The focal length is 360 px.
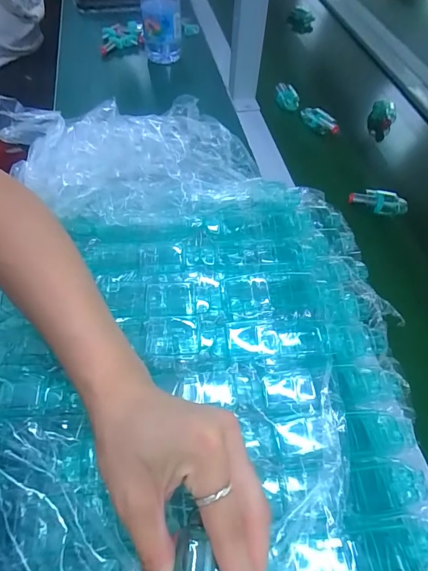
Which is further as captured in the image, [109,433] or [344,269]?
[344,269]

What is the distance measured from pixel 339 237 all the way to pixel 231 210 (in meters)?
0.143

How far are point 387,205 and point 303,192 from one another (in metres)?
0.137

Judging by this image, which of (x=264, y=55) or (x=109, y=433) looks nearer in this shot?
(x=109, y=433)

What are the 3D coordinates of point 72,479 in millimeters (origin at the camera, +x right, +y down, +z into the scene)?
(-102, 140, 261)

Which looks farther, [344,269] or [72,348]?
[344,269]

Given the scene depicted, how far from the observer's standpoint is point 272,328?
33.5cm

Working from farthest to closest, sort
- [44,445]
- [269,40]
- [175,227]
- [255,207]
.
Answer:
[269,40]
[255,207]
[175,227]
[44,445]

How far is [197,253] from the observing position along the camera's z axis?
37.1 centimetres

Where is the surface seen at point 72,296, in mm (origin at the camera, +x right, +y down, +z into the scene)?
(-102, 8, 263)

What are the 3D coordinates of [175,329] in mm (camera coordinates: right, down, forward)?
(-35, 40, 328)

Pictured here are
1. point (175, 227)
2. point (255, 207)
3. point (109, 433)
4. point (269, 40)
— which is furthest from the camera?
point (269, 40)

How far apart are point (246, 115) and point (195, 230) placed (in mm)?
351

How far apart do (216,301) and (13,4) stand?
0.924 meters

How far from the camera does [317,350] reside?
1.074 ft

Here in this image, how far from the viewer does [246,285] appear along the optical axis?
1.186 ft

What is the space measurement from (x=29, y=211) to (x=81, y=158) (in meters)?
0.093

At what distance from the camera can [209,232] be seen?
1.265 feet

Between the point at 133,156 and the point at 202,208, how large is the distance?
0.294 feet

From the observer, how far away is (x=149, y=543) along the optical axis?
19.6 cm

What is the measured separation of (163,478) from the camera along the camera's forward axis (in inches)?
7.78

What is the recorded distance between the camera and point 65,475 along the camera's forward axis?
0.860 ft

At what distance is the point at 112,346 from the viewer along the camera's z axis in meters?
0.262
